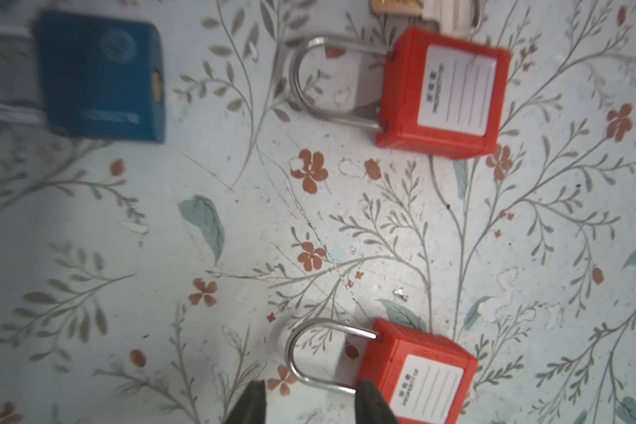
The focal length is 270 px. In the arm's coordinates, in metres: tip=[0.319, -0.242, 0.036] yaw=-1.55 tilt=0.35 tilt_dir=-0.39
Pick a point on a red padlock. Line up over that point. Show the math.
Red padlock: at (445, 76)
Going straight down, the gripper lands at: (297, 344)
Error right in the image ≈ 0.056 m
Error up in the image ≈ 0.106 m
Image right, in the arm's axes = (cos(yaw), sin(yaw)) = (cos(-1.55), sin(-1.55)) = (0.021, -1.000)
Image up, in the arm's axes = (-sin(yaw), cos(yaw)) = (1.000, 0.021)
Move = error right * image right + error up * image up = 0.056 * (0.021, -1.000) + 0.106 * (1.000, 0.021) = (0.107, -0.054) m
New position = tip + move = (0.319, -0.242) + (0.107, -0.054) = (0.426, -0.296) m
Distance to move = sqrt(0.107^2 + (-0.054)^2) = 0.120 m
Lined up before the move (within 0.02 m)? 0.120 >= 0.02, so no
